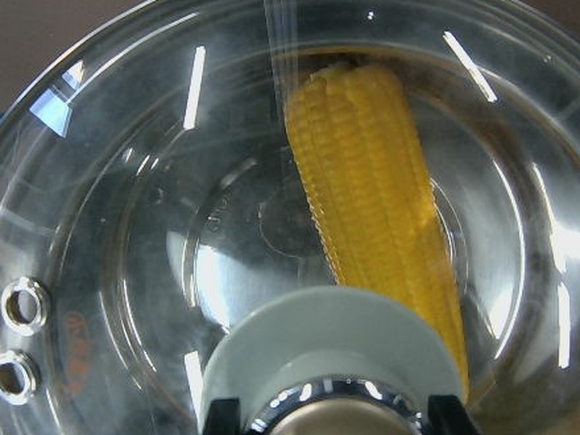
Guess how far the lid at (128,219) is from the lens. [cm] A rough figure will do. 26
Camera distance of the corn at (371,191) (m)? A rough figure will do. 0.22
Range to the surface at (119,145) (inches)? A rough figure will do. 9
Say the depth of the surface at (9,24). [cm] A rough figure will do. 30
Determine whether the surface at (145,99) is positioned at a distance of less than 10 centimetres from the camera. no
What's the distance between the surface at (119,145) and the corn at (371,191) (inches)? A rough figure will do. 4
